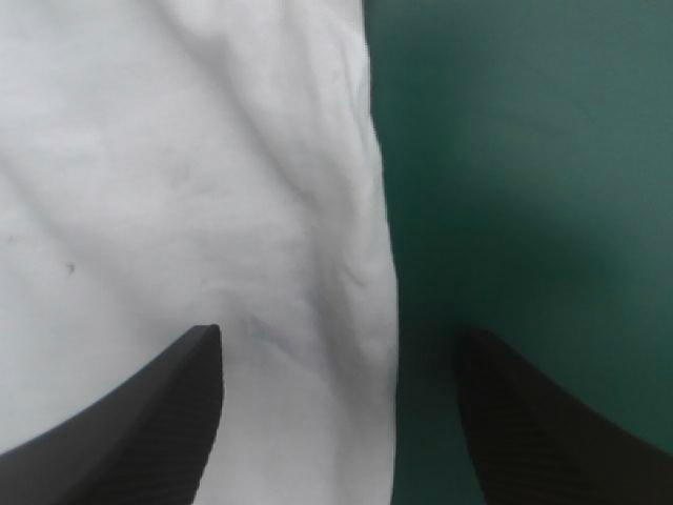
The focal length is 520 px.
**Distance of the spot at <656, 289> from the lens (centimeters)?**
11.5

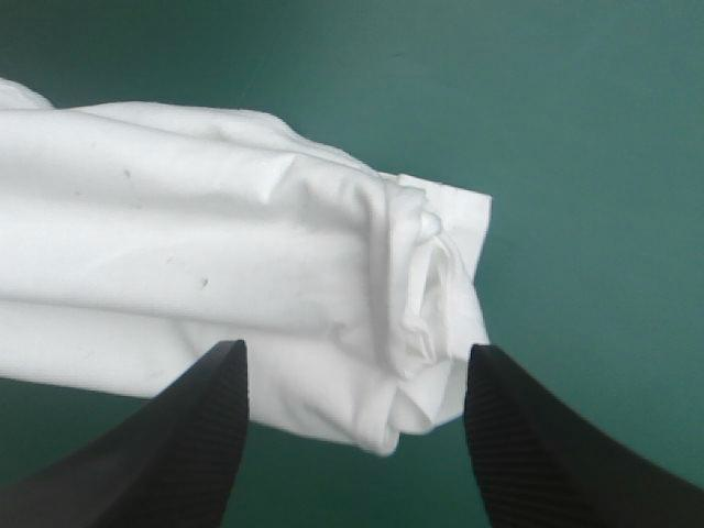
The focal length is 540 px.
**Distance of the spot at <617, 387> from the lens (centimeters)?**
22.6

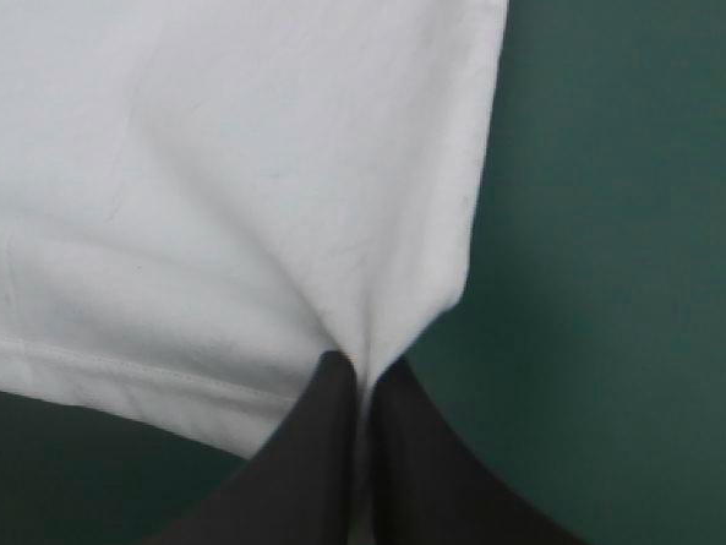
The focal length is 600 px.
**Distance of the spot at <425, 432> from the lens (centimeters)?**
8.9

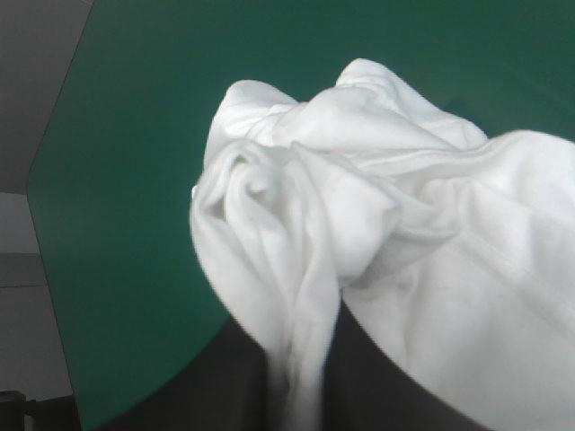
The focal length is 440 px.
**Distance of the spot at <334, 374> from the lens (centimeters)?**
7.6

